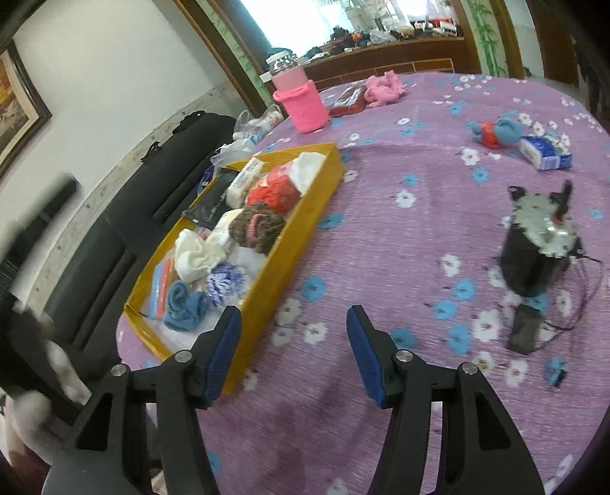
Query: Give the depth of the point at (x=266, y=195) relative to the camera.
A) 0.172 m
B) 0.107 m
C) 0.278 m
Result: C
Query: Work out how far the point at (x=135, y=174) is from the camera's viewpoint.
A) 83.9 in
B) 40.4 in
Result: B
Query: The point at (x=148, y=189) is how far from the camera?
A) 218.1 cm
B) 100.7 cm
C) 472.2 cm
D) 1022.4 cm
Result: B
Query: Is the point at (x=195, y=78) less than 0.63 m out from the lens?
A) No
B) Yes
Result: A
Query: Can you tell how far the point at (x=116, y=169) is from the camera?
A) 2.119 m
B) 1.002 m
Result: B
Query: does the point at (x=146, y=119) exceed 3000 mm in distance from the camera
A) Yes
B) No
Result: B
